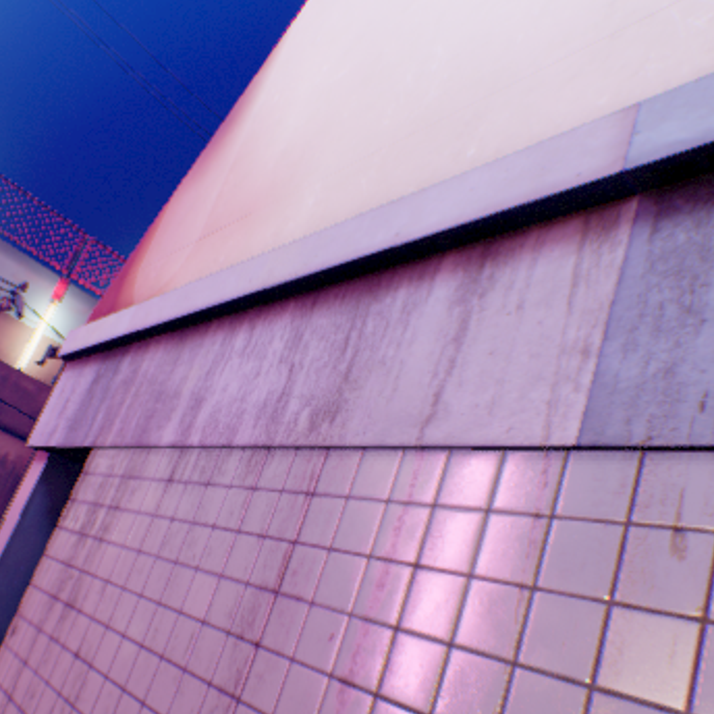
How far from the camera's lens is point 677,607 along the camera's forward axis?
1.05 m

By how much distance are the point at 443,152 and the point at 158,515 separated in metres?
1.54

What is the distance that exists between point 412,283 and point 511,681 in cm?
111

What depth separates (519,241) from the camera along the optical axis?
1720 millimetres

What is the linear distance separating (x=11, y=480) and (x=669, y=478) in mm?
14621

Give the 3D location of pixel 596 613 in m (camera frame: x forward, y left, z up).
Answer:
(1.12, -0.39, -0.43)

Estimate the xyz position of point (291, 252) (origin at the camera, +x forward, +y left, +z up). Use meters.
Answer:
(2.39, 0.24, 0.36)

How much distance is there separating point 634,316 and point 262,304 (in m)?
1.44

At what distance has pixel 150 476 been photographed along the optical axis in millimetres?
2482

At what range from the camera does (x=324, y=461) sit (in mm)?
1803

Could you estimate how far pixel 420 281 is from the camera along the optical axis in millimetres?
1913

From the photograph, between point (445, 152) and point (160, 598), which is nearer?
point (160, 598)

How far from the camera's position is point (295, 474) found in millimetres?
1862

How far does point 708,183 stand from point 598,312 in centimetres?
31

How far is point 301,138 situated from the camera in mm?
3144

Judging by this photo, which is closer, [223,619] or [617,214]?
[617,214]

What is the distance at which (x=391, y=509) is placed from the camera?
5.07ft

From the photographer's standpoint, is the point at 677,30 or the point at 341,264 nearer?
the point at 677,30

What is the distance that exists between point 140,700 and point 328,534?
2.66 ft

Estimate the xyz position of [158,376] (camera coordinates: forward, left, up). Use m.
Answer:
(2.88, 0.89, -0.09)

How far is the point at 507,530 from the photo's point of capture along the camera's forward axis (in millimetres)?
1314

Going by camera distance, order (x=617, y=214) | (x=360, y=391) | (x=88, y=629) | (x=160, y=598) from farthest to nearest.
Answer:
(x=88, y=629), (x=160, y=598), (x=360, y=391), (x=617, y=214)

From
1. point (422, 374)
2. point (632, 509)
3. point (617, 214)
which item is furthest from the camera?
point (422, 374)
